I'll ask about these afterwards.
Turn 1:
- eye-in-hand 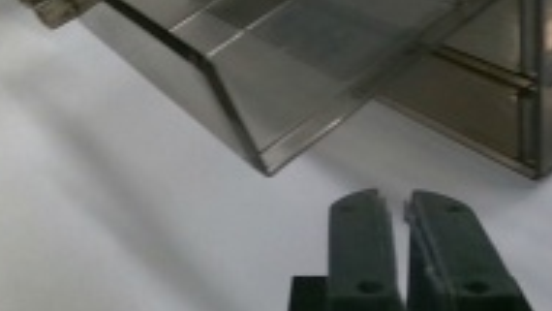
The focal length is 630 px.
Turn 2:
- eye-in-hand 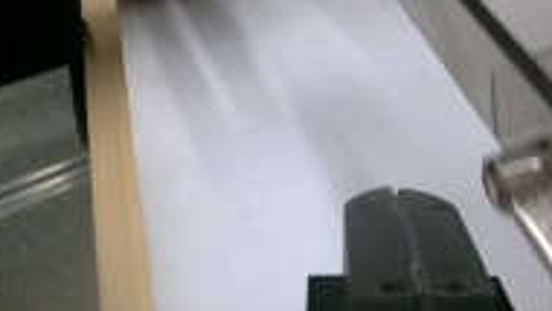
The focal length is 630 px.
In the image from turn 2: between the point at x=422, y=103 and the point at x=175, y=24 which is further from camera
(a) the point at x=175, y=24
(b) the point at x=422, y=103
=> a
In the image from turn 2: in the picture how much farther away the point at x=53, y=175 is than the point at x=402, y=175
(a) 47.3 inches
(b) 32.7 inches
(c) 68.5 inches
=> a
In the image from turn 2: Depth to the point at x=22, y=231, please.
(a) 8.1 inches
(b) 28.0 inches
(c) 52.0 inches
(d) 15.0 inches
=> c
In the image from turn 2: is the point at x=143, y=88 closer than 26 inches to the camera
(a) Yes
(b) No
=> a
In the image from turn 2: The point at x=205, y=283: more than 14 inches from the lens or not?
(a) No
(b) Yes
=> a
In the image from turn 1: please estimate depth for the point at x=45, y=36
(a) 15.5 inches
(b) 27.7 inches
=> a
